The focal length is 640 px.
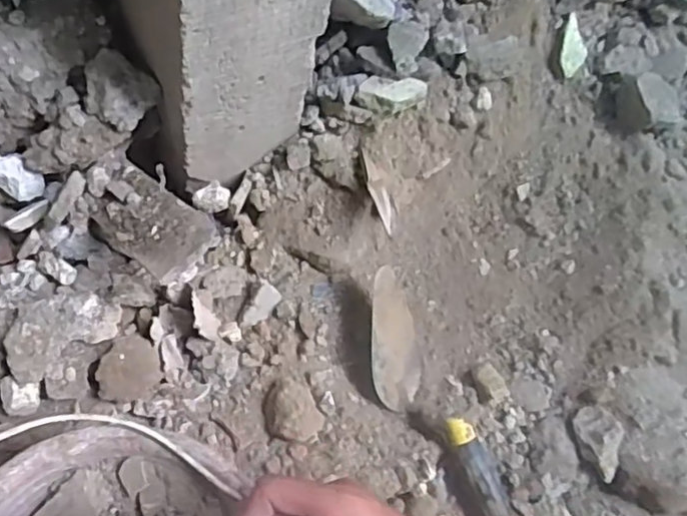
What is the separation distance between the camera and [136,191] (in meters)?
0.533

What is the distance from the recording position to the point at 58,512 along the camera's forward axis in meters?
0.441

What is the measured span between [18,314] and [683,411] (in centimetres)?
61.7

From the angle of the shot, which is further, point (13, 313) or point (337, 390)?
point (337, 390)

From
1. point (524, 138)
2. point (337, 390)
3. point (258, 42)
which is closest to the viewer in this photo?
point (258, 42)

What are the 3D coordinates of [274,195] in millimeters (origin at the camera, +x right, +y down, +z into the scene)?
(-72, -61, 637)

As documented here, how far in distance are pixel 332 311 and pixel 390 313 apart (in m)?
0.057

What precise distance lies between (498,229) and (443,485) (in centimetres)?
25.9

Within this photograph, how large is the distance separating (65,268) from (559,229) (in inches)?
19.13

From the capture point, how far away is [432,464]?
23.38 inches

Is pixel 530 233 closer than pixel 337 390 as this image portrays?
No

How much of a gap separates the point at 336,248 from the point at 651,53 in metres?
0.354

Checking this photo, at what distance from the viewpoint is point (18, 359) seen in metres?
0.517

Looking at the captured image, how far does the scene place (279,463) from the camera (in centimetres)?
56.7

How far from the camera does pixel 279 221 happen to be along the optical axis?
637 mm

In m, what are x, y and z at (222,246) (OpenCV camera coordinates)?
(-0.125, -0.010, 0.640)

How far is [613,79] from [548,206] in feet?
0.435

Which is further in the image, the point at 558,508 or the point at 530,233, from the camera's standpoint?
the point at 530,233

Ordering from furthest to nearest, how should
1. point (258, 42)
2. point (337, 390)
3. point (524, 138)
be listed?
1. point (524, 138)
2. point (337, 390)
3. point (258, 42)

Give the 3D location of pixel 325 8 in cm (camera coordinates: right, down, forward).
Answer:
(-1.7, -18.8, 49.4)

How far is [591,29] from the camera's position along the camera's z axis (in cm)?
69.0

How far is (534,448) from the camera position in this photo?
25.12 inches

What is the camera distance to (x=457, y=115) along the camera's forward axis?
642 millimetres
